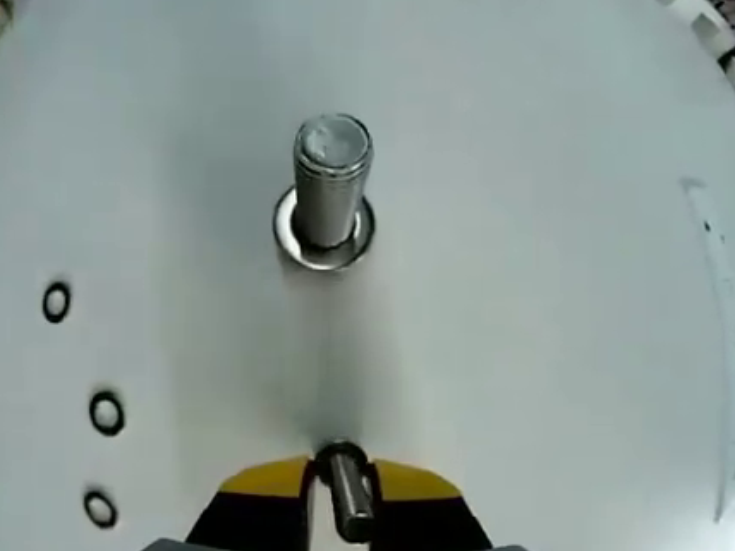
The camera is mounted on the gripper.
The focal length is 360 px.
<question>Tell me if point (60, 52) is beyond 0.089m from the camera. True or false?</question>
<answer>true</answer>
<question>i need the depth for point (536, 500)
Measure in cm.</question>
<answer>It's 12.9cm away.</answer>
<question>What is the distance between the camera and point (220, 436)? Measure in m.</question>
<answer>Maybe 0.118m.</answer>
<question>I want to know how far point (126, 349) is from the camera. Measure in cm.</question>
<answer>Estimated at 12.0cm.</answer>
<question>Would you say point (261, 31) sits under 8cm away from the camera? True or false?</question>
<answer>false</answer>
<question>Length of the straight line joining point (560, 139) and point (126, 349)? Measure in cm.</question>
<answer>approx 24.3cm</answer>
